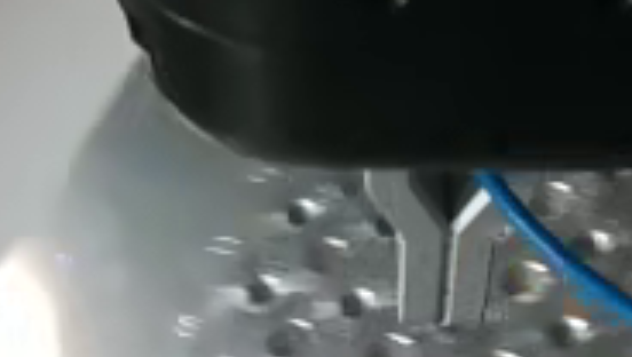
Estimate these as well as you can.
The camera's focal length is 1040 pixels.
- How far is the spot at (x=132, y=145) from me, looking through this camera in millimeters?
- 244 millimetres
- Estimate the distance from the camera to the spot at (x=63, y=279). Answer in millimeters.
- 220 millimetres
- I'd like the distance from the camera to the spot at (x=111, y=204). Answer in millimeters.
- 232 millimetres
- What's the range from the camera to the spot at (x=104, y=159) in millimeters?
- 243 millimetres
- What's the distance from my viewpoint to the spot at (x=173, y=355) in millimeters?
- 199 millimetres
